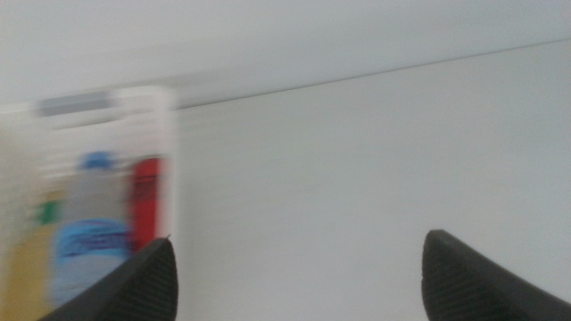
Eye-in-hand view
Align with the bottle at <92, 251>: left or right?
left
Along the approach direction, how far must the gripper still advance to reach the bottle at <92, 251> in mm? No need to be exact.
195 mm
